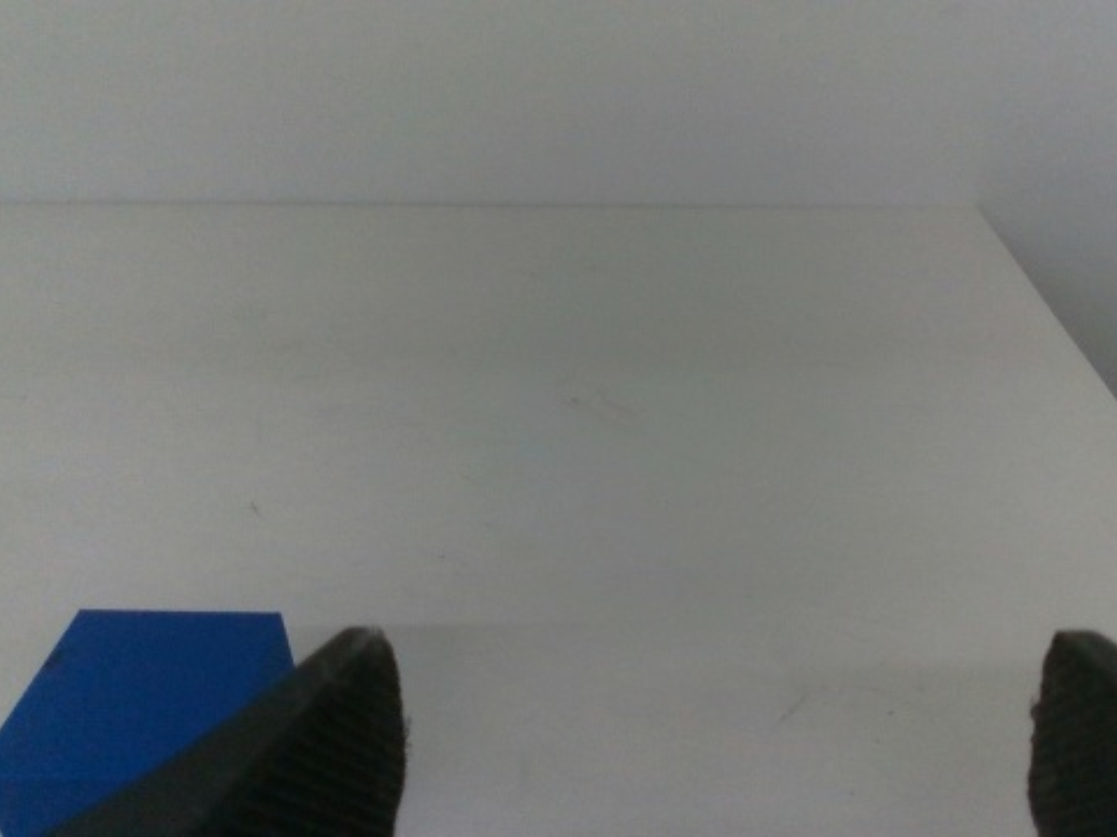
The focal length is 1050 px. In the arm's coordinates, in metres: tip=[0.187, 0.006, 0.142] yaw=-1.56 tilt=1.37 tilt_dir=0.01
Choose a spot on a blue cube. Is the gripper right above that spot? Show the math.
Blue cube: at (147, 675)
Spot straight below the gripper: below the picture
Offset right in the picture ≈ -0.126 m
Offset up in the picture ≈ 0.094 m
Picture right, in the arm's axes = (cos(yaw), sin(yaw)) = (cos(-1.56), sin(-1.56)) = (0.011, -1.000)
Picture up, in the arm's axes = (-sin(yaw), cos(yaw)) = (1.000, 0.011)
Move = offset right × picture right + offset up × picture up = -0.126 × (0.011, -1.000) + 0.094 × (1.000, 0.011) = (0.093, 0.127) m
New position = tip + move = (0.187, 0.006) + (0.093, 0.127) = (0.280, 0.133) m
Length of the move = √(0.093² + 0.127²) = 0.157 m
Lined up (within 0.02 m)? 0.157 ≥ 0.02, so no
